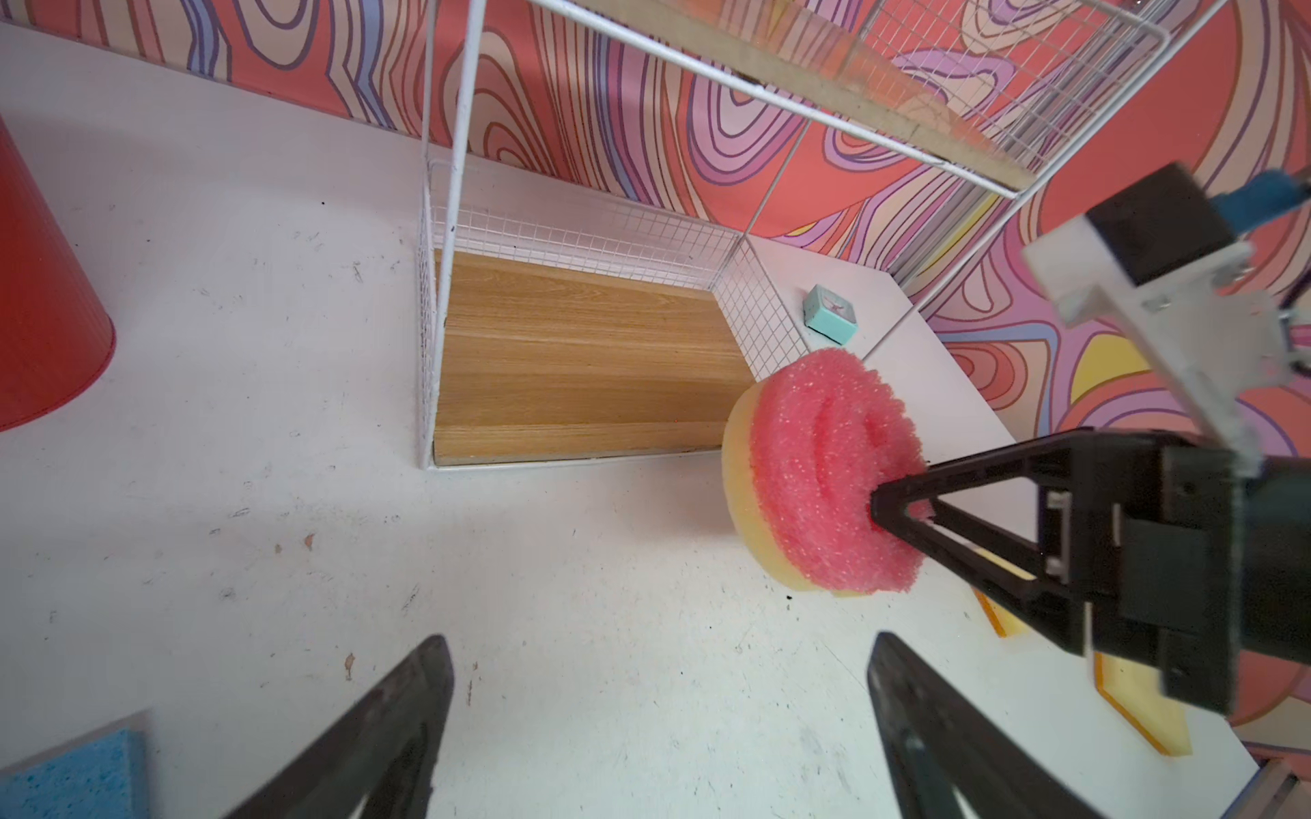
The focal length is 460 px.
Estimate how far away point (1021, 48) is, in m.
0.619
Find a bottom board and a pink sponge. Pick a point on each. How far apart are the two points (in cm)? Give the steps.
Bottom board: at (589, 365), depth ~ 37.3 cm
Pink sponge: at (835, 441), depth ~ 19.6 cm
Difference in the image plane ~ 13.9 cm
Depth difference = 37.3 - 19.6 = 17.7 cm
Straight-line distance = sqrt(difference in the image plane**2 + depth difference**2) = sqrt(13.9**2 + 17.7**2) = 22.5 cm
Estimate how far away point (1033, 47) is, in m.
0.622
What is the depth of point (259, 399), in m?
0.267
